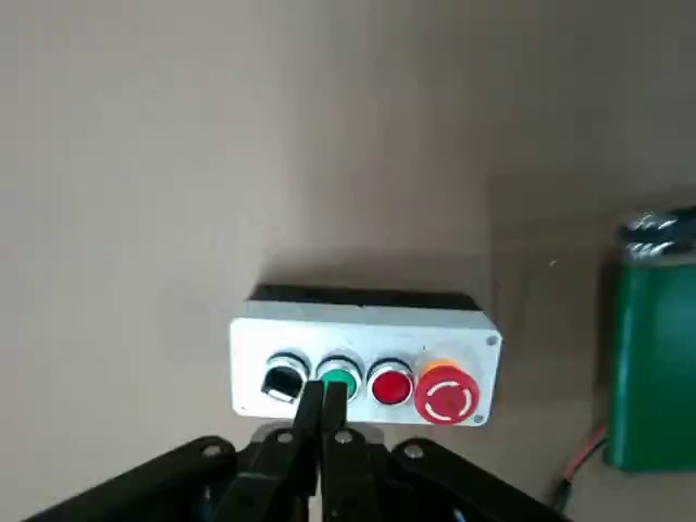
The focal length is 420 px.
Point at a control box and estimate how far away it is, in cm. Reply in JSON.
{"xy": [414, 356], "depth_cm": 26.3}
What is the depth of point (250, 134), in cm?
29.0
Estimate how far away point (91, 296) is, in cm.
32.5
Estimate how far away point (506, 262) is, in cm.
31.7
